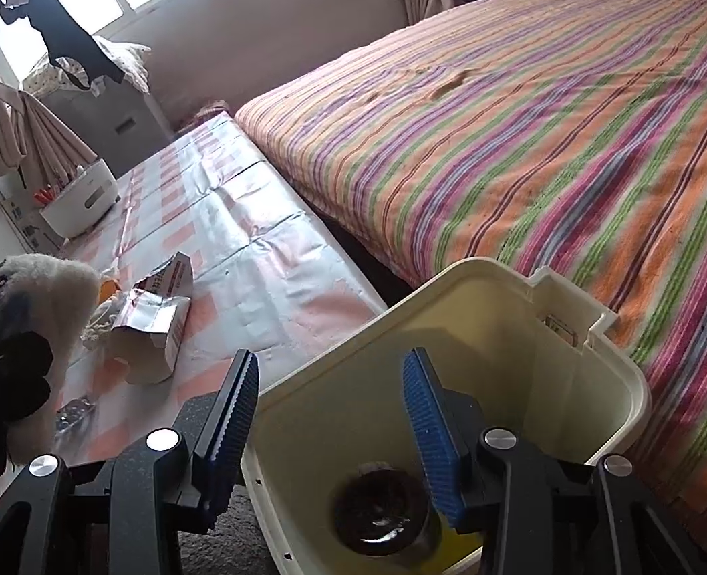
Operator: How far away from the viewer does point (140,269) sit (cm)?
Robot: 53 centimeters
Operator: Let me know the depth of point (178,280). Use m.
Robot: 0.41 meters
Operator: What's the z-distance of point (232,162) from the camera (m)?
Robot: 0.72 meters
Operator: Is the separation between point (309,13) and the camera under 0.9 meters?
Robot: Nope
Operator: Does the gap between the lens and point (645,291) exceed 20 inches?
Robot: Nope
